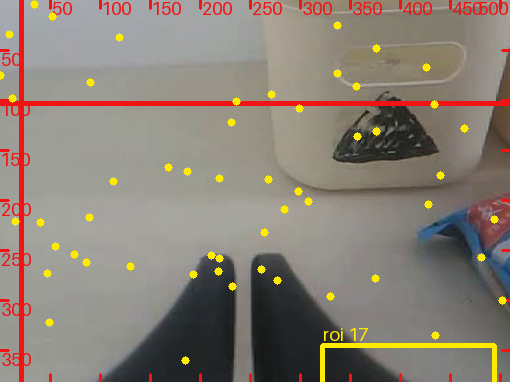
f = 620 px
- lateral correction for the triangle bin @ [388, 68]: Right
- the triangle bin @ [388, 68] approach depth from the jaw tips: 15.1 inches
